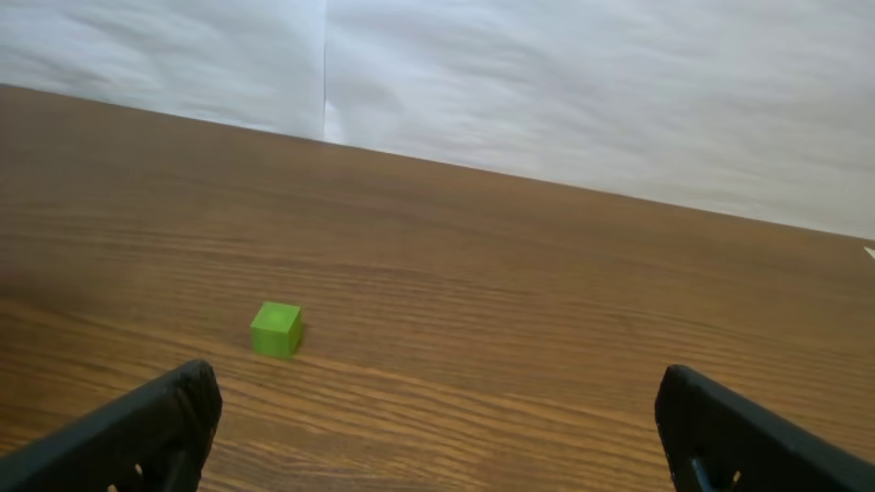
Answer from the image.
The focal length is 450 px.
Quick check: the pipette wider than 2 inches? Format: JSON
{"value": null}
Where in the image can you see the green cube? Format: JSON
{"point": [275, 330]}
